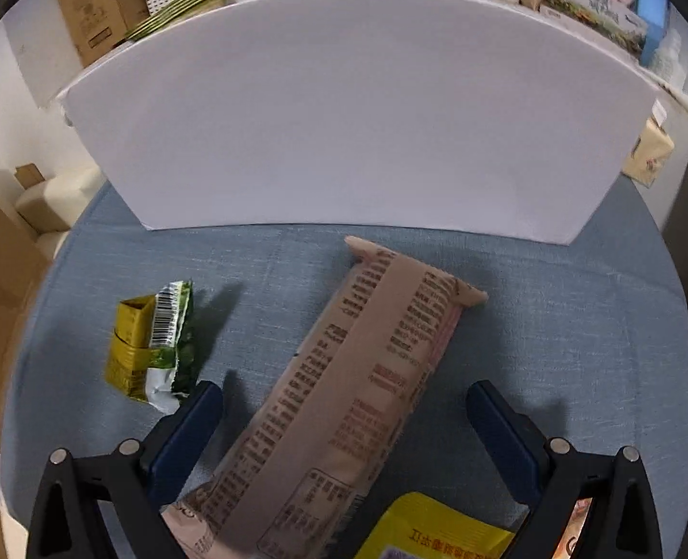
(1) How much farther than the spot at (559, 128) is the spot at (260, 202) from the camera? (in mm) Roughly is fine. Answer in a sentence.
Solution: Relative to the spot at (559, 128), the spot at (260, 202) is further back by 62 mm.
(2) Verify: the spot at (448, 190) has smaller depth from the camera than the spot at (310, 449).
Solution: no
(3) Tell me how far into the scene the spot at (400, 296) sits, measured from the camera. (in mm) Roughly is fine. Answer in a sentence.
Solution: Measured from the camera, the spot at (400, 296) is 104 mm away.
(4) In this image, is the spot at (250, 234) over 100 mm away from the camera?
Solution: yes
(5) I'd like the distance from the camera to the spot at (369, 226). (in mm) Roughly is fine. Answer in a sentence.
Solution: The spot at (369, 226) sits 156 mm from the camera.
